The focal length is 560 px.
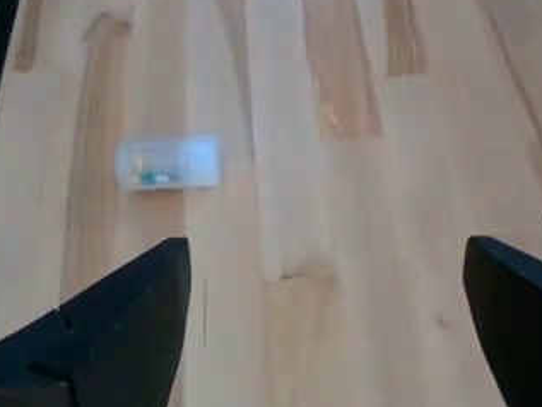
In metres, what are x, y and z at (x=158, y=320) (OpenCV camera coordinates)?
(-0.017, 0.017, 0.083)

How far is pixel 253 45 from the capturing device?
40.9 centimetres

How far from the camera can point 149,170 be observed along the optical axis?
348 mm

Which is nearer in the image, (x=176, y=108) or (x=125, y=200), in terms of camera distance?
(x=125, y=200)

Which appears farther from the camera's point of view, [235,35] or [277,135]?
[235,35]

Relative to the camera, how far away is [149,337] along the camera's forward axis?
81 mm

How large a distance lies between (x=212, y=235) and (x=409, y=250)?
0.12 meters

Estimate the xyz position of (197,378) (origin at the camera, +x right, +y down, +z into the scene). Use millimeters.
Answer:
(-39, 93, 302)

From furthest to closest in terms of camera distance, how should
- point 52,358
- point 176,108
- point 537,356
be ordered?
point 176,108 > point 537,356 > point 52,358

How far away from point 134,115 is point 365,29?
18.1cm

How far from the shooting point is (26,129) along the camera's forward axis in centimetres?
38.7

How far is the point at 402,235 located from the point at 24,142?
0.26 meters

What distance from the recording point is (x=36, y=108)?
0.40 metres

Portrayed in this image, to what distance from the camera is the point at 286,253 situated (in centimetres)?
33.0

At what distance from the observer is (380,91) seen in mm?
380

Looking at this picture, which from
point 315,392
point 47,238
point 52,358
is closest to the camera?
point 52,358

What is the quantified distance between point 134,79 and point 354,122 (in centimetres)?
16.3

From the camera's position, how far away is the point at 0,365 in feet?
0.20

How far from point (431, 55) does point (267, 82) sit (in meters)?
0.12

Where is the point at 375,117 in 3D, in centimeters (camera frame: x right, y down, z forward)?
(7.1, -5.9, 37.0)

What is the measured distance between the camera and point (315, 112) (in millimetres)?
377

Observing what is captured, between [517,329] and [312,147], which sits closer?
[517,329]

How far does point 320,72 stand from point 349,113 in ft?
0.14
